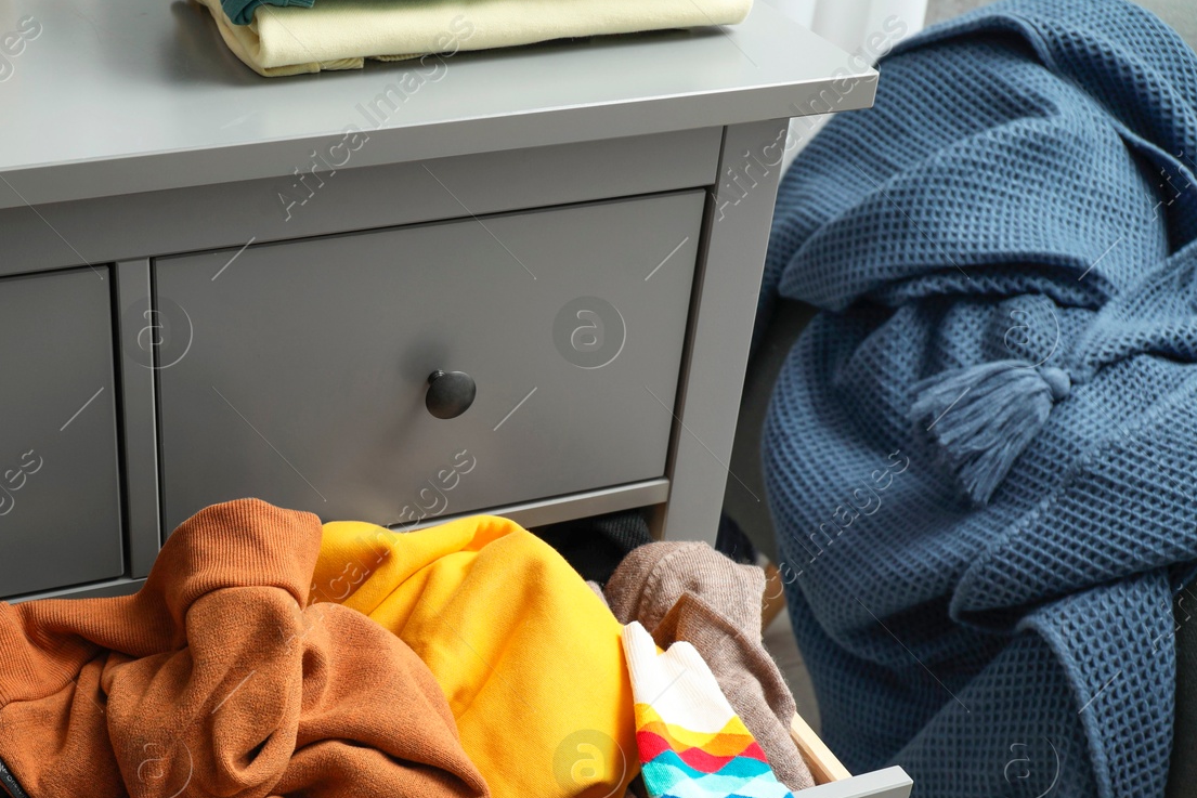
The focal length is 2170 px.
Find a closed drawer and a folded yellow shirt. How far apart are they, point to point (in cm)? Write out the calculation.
Closed drawer: pixel (415, 312), depth ≈ 186.6 cm
Folded yellow shirt: pixel (507, 665), depth ≈ 178.6 cm
Difference in the image plane ≈ 30.8 cm
Depth difference = 186.6 − 178.6 = 8.0 cm
Distance = √(difference in the image plane² + depth difference²) = √(30.8² + 8.0²) = 31.8 cm
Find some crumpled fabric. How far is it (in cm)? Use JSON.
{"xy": [217, 745], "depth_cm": 163.0}
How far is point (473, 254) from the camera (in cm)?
184.8
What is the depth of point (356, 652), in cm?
175.1
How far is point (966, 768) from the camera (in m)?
2.157
